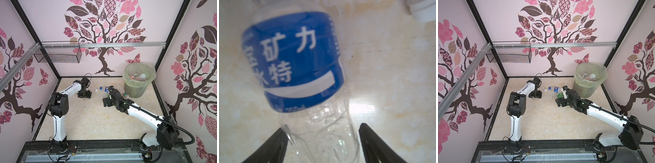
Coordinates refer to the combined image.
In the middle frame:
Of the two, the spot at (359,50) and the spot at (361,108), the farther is the spot at (361,108).
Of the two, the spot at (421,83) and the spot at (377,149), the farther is the spot at (421,83).
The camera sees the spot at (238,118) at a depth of 0.13m.
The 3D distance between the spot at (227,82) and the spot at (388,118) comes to 0.22m.
